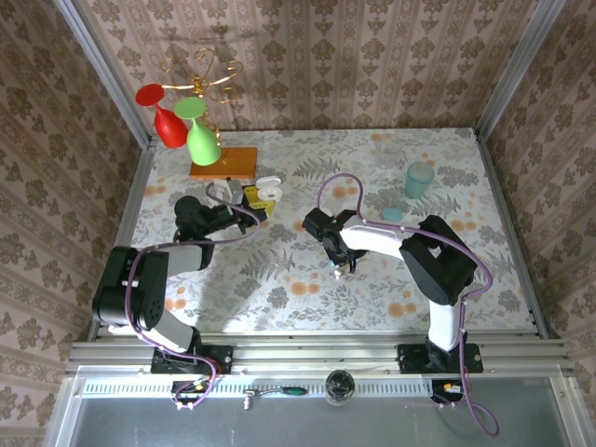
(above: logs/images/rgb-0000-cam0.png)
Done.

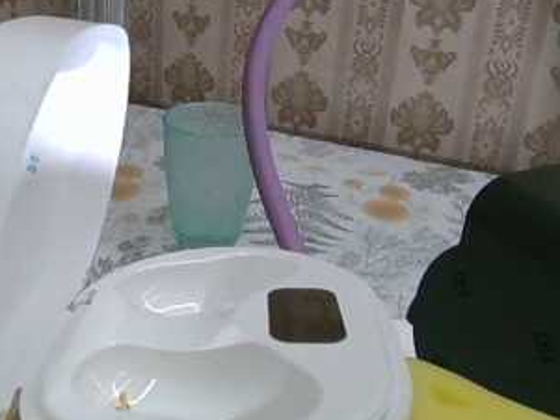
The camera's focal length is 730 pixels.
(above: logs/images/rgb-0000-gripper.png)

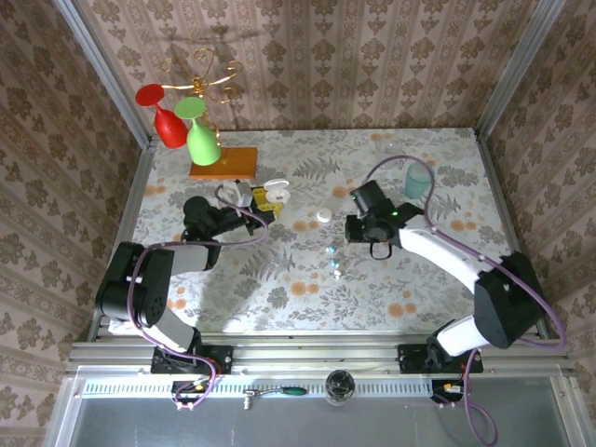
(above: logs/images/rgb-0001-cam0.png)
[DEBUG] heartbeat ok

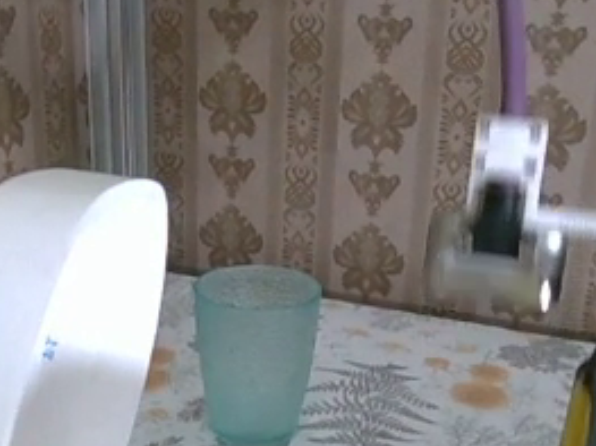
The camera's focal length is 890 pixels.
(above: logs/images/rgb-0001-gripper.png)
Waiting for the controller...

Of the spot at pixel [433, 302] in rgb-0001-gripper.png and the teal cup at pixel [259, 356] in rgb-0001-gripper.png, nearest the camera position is the teal cup at pixel [259, 356] in rgb-0001-gripper.png.
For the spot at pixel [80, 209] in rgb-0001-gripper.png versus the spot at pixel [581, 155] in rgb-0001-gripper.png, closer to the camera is the spot at pixel [80, 209] in rgb-0001-gripper.png.
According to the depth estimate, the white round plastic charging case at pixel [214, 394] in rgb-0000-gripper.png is 3 inches from the camera.
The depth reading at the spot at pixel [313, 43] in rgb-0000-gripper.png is 32 inches.
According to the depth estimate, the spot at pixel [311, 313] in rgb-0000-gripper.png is 3 inches from the camera.
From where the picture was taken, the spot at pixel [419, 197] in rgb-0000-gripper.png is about 27 inches away.
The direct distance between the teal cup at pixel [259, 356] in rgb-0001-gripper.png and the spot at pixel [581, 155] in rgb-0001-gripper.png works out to 15 inches.
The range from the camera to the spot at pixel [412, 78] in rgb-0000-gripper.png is 31 inches.
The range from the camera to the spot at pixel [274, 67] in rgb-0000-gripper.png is 33 inches.
